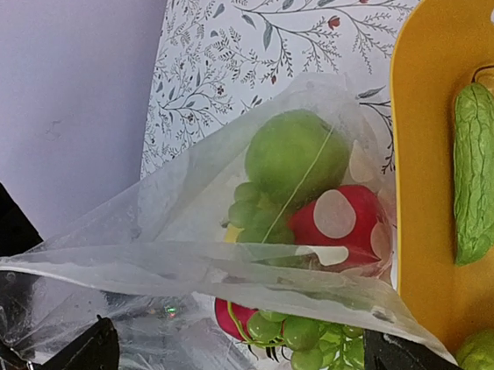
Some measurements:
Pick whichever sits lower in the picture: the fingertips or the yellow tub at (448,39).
the fingertips
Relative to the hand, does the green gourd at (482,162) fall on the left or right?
right
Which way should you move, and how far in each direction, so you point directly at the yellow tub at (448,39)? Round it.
right by 5 inches, up by 4 inches
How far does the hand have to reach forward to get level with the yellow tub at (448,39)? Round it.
about 3 inches
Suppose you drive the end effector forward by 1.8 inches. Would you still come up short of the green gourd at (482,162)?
yes
